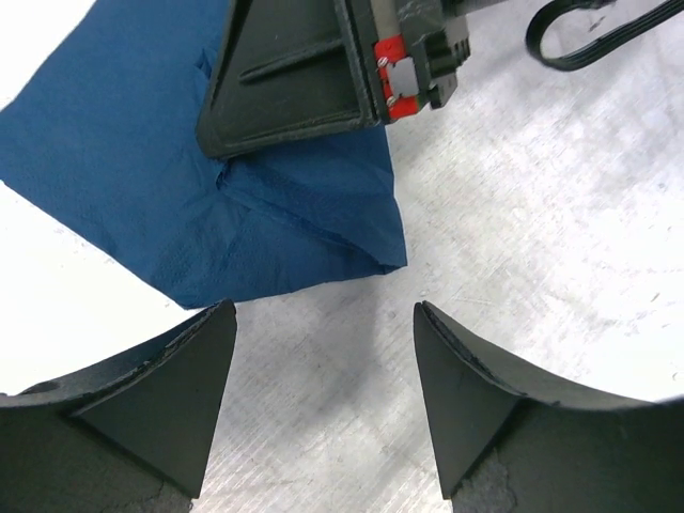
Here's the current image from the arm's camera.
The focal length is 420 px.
Pixel (115, 105) has a depth from the camera of 17.4 cm.
The camera is separated from pixel (73, 296) by 17.0 cm.
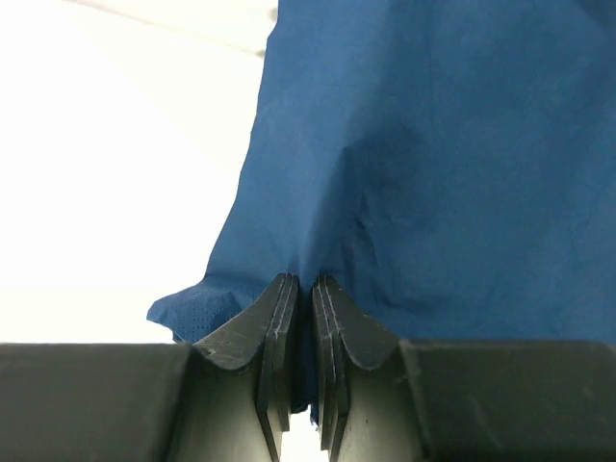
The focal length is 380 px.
Pixel (196, 124) has a depth from the camera of 27.0 cm.
The camera is separated from pixel (67, 188) by 29.9 cm.
